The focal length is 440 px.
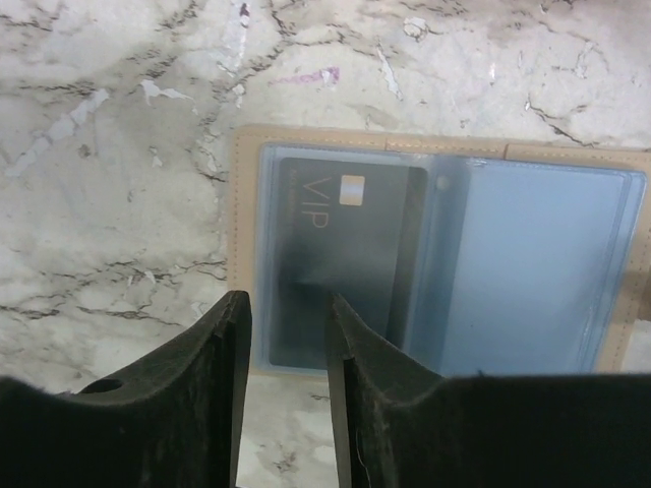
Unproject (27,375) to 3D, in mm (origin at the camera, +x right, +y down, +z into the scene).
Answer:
(-144, 64, 204)

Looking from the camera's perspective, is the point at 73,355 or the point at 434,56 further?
the point at 73,355

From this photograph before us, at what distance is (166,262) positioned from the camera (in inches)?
7.26

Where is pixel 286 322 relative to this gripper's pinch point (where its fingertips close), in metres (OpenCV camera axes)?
(-0.003, 0.014, 0.038)

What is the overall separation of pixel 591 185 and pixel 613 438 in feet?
0.49

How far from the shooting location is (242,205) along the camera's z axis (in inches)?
6.92

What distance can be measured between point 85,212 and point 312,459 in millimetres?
150

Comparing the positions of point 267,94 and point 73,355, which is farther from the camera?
point 73,355

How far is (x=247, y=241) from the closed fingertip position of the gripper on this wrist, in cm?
4.1

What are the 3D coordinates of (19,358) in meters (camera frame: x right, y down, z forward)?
(-0.147, 0.055, 0.202)

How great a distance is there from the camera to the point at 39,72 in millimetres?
167

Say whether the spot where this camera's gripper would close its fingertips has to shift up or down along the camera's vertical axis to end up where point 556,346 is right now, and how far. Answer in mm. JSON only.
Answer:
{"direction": "down", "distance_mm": 21}

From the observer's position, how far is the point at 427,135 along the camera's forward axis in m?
0.17

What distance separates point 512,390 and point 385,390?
3.7 centimetres

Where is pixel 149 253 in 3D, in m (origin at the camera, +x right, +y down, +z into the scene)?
(-0.075, 0.004, 0.184)

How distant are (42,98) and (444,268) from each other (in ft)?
0.57

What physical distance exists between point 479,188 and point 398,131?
0.120 ft

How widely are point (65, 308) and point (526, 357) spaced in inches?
7.86

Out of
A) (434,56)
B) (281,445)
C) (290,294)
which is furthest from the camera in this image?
(281,445)

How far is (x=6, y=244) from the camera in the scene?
0.614 ft

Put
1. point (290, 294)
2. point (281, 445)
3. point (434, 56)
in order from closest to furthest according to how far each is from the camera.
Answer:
point (434, 56) < point (290, 294) < point (281, 445)

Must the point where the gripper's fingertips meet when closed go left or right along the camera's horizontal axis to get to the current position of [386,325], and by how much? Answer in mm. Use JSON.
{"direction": "right", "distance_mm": 38}

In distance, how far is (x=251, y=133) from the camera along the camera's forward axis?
169 mm

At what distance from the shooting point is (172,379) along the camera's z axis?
74mm

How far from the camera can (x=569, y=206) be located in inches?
6.36

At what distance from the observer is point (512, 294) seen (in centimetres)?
17.4
